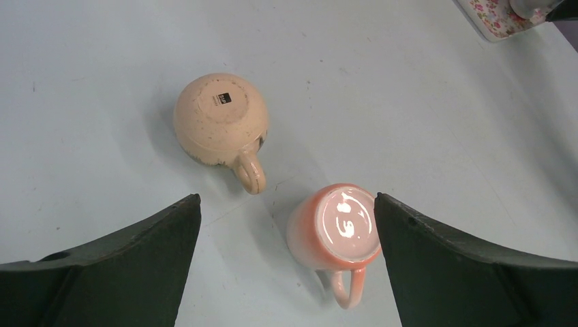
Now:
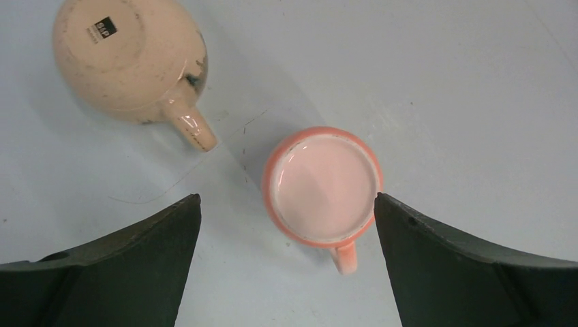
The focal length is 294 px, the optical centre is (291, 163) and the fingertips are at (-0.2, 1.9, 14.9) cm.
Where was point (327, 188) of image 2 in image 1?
[352, 222]
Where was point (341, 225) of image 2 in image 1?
[360, 250]
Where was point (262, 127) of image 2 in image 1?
[290, 187]
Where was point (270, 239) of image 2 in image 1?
[284, 279]
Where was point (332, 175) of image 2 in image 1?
[356, 214]
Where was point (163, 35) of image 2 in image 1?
[257, 110]
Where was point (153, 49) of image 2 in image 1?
[250, 116]
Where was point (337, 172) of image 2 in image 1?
[358, 213]
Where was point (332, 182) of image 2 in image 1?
[355, 219]
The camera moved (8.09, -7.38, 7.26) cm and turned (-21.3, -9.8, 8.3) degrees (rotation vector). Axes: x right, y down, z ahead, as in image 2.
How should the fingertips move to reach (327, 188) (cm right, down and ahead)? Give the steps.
In image 1: (352, 222)
Lens distortion: small
Without the rotation = (352, 222) rotated by (21.3, 9.8, -8.3) degrees = (408, 98)
Shift in y = 98 - 188 = -90 px
Pixels from centre = 98 - 163 = -65 px
Depth = (focal length * move down - pixels from centre * move ahead) / shift = (294 * (-7.38) - (-65) * 7.26) / (-90) = (-2169.72 - (-471.9)) / (-90) = -1697.82 / (-90) = 18.9 cm
Right of the camera = (x - centre x) * depth / focal length = (327 - 291) * 18.9 / 294 = 2.3 cm
Down from the camera = (y - centre y) * depth / focal length = (188 - 163) * 18.9 / 294 = 1.6 cm
From the fingertips = (right, down, depth) - fingertips = (2.3, 1.6, 18.9) - (-0.2, 1.9, 14.9) = (2.5, -0.3, 4.0) cm
Would closing now pinch that exact spot? no
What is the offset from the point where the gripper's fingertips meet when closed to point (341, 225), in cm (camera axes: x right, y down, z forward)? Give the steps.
In image 1: (360, 250)
Lens distortion: small
Without the rotation = (360, 250) rotated by (21.3, 9.8, -8.3) degrees = (417, 125)
Shift in y = 125 - 225 = -100 px
Pixels from centre = 125 - 163 = -38 px
Depth = (focal length * move down - pixels from centre * move ahead) / shift = (294 * (-7.38) - (-38) * 7.26) / (-100) = (-2169.72 - (-275.88)) / (-100) = -1893.84 / (-100) = 18.9 cm
Right of the camera = (x - centre x) * depth / focal length = (341 - 291) * 18.9 / 294 = 3.2 cm
Down from the camera = (y - centre y) * depth / focal length = (225 - 163) * 18.9 / 294 = 4.0 cm
From the fingertips = (right, down, depth) - fingertips = (3.2, 4.0, 18.9) - (-0.2, 1.9, 14.9) = (3.4, 2.1, 4.0) cm
Would closing now pinch that exact spot? no
